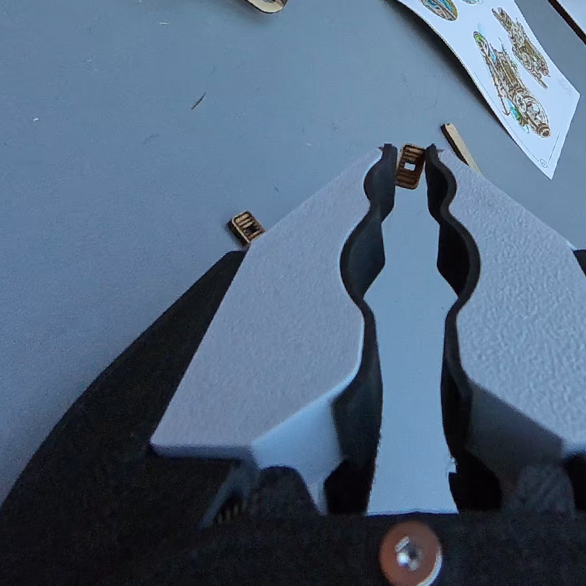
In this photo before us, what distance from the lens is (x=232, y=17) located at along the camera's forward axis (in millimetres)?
207

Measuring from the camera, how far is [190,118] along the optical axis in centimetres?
18.1

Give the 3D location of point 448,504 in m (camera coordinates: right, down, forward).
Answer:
(0.052, 0.065, 0.174)

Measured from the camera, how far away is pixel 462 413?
0.240ft

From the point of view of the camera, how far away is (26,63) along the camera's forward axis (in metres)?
0.162

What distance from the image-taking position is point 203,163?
17.7 centimetres

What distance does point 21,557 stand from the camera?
68mm

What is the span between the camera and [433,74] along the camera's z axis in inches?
10.37

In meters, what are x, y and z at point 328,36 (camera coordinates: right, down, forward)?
(0.017, -0.123, 0.231)

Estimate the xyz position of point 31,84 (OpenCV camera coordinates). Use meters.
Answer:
(-0.071, -0.062, 0.161)

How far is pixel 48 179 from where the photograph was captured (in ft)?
0.507

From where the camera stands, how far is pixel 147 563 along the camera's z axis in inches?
2.39
